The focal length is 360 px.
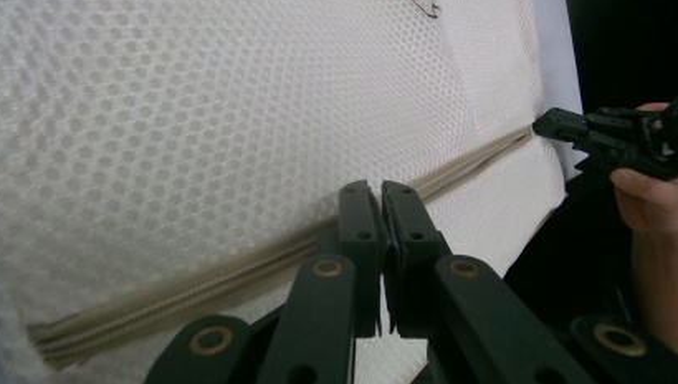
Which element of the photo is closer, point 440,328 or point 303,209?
point 440,328

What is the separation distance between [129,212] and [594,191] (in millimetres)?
490

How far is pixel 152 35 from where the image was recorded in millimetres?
107

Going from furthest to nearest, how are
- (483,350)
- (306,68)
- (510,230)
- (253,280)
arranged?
(510,230) → (306,68) → (253,280) → (483,350)

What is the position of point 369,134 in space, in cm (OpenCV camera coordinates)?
(1.5, -2.8, 17.3)

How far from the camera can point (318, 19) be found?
0.154m

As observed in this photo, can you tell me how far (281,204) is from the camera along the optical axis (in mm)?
117

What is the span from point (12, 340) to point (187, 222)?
38 millimetres

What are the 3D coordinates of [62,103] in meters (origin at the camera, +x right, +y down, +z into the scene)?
(-0.059, -0.019, 0.076)

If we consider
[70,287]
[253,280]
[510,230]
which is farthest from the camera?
[510,230]

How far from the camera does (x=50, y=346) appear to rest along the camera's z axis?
7.0 cm

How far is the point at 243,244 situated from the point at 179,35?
7.0 centimetres

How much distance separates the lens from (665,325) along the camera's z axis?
37.3cm

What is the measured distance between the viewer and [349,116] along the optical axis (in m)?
0.165

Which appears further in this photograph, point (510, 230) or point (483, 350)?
point (510, 230)

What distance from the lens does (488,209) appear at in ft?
0.835

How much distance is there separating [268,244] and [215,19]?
80 mm

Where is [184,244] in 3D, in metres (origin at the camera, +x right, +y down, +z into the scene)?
(-0.038, 0.013, 0.089)

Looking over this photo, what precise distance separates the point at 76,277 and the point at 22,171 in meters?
0.023

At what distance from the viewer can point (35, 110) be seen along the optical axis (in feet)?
0.236

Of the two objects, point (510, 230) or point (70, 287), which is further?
point (510, 230)

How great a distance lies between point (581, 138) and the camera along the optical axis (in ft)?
1.053
